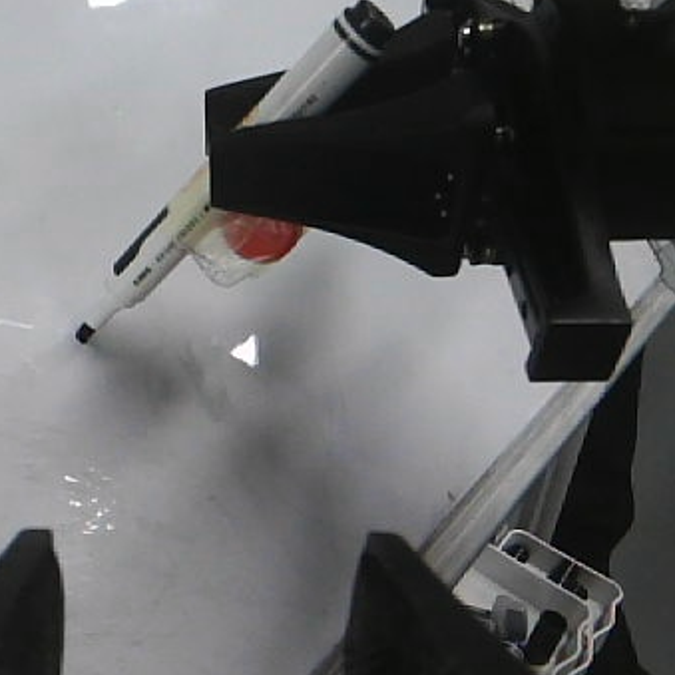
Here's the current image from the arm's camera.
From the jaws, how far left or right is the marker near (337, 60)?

right: 0.035 metres

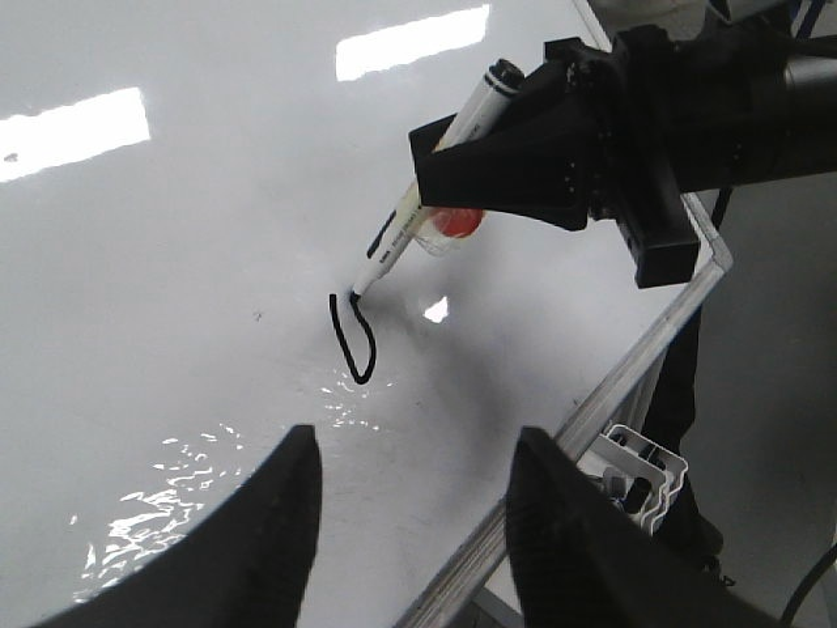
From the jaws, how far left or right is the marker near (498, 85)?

right: 0.034 metres

